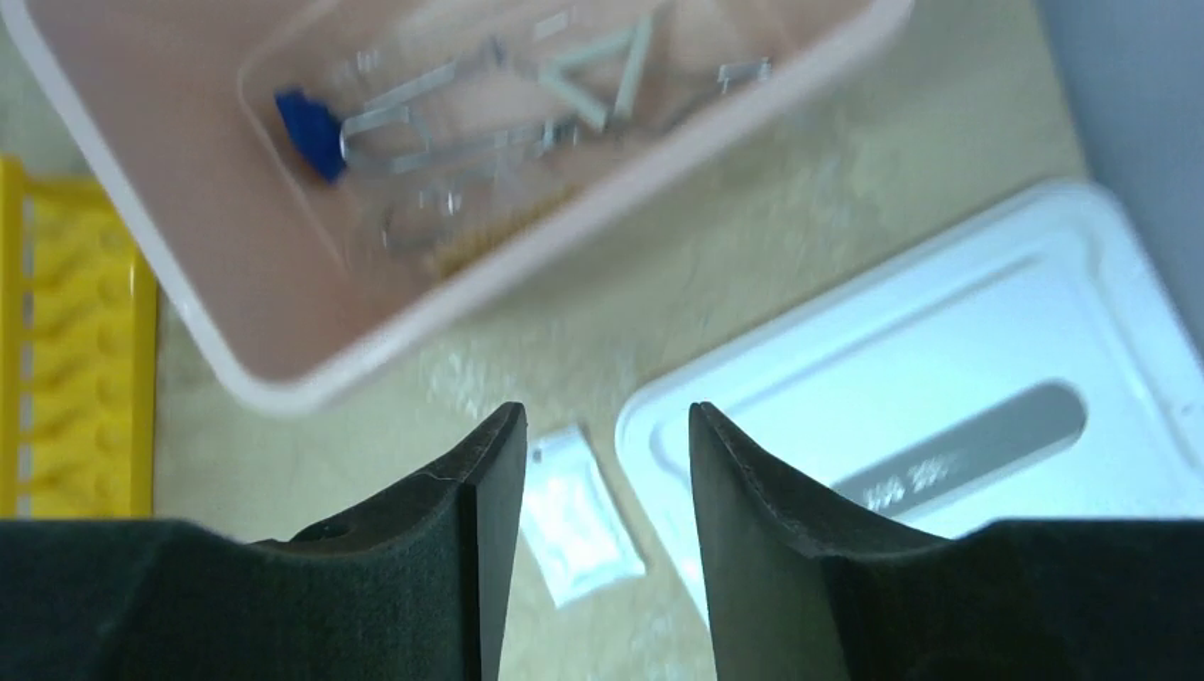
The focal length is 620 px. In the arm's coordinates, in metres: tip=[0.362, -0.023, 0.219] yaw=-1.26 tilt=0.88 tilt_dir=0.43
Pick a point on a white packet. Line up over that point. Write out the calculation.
White packet: pixel (575, 518)
Spot straight below the gripper: (659, 368)
Gap right in the picture ≈ -0.048 m
Gap up in the picture ≈ -0.088 m
Picture right, in the arm's axes = (cos(yaw), sin(yaw)) = (cos(-1.26), sin(-1.26)) = (0.306, -0.952)
Picture up, in the arm's axes = (-sin(yaw), cos(yaw)) = (0.952, 0.306)
Move = gap right × picture right + gap up × picture up = -0.048 × (0.306, -0.952) + (-0.088) × (0.952, 0.306) = (-0.098, 0.019) m
New position = tip + move = (0.362, -0.023) + (-0.098, 0.019) = (0.264, -0.004) m
Distance to move = √((-0.098)² + 0.019²) = 0.100 m
Lined up before moving (within 0.02 m)? 0.100 ≥ 0.02, so no
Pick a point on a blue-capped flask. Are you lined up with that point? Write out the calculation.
Blue-capped flask: pixel (307, 114)
Spot straight below the gripper: (659, 368)
Gap right in the picture ≈ -0.190 m
Gap up in the picture ≈ 0.140 m
Picture right, in the arm's axes = (cos(yaw), sin(yaw)) = (cos(-1.26), sin(-1.26)) = (0.306, -0.952)
Picture up, in the arm's axes = (-sin(yaw), cos(yaw)) = (0.952, 0.306)
Move = gap right × picture right + gap up × picture up = -0.190 × (0.306, -0.952) + 0.140 × (0.952, 0.306) = (0.075, 0.224) m
New position = tip + move = (0.362, -0.023) + (0.075, 0.224) = (0.437, 0.201) m
Distance to move = √(0.075² + 0.224²) = 0.236 m
Lined up (within 0.02 m)? 0.236 ≥ 0.02, so no
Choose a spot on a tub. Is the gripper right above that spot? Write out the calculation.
Tub: pixel (270, 305)
Spot straight below the gripper: (659, 368)
Gap right in the picture ≈ -0.159 m
Gap up in the picture ≈ 0.031 m
Picture right, in the arm's axes = (cos(yaw), sin(yaw)) = (cos(-1.26), sin(-1.26)) = (0.306, -0.952)
Picture up, in the arm's axes = (-sin(yaw), cos(yaw)) = (0.952, 0.306)
Move = gap right × picture right + gap up × picture up = -0.159 × (0.306, -0.952) + 0.031 × (0.952, 0.306) = (-0.019, 0.161) m
New position = tip + move = (0.362, -0.023) + (-0.019, 0.161) = (0.343, 0.138) m
Distance to move = √((-0.019)² + 0.161²) = 0.162 m
Lined up (within 0.02 m)? 0.162 ≥ 0.02, so no
